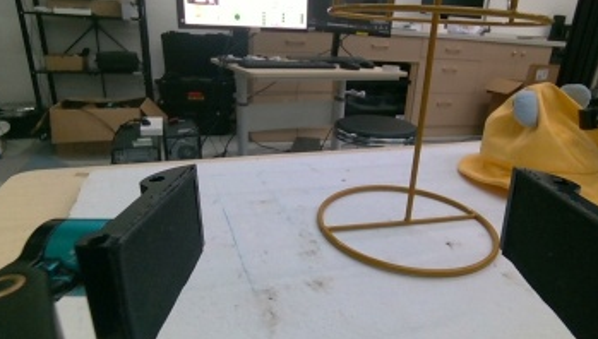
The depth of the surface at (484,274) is 11 inches.
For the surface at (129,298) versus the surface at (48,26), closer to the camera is the surface at (129,298).
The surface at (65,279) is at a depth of 3 inches.
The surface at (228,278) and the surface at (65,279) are 8 inches apart.
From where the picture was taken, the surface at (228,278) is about 10 inches away.
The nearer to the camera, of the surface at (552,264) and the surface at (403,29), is the surface at (552,264).
